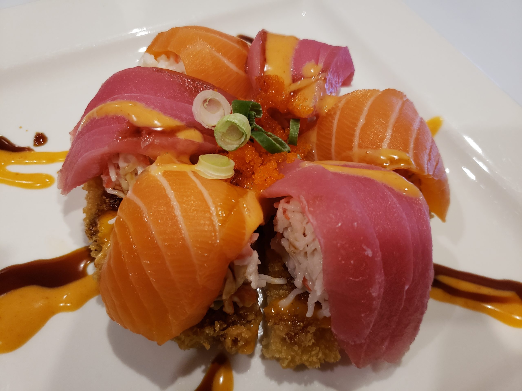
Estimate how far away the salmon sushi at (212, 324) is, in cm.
16.1
